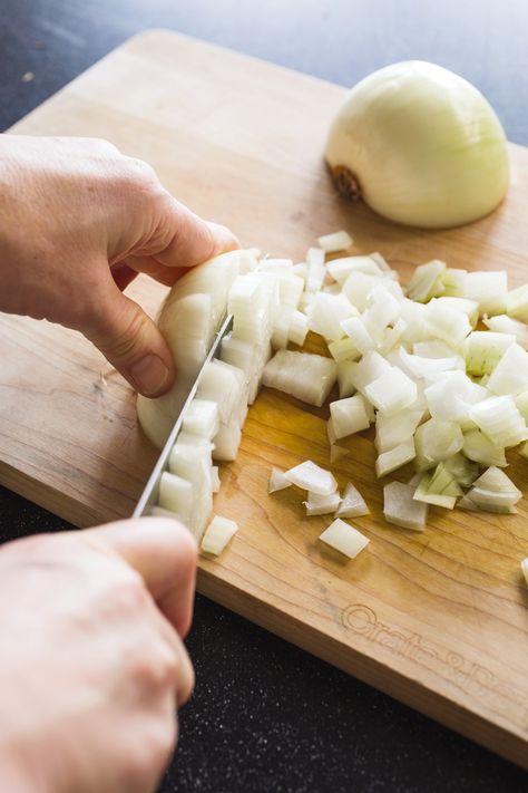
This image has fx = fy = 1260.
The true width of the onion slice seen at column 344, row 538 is 1.3 centimetres.
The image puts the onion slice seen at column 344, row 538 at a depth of 59.0 centimetres.
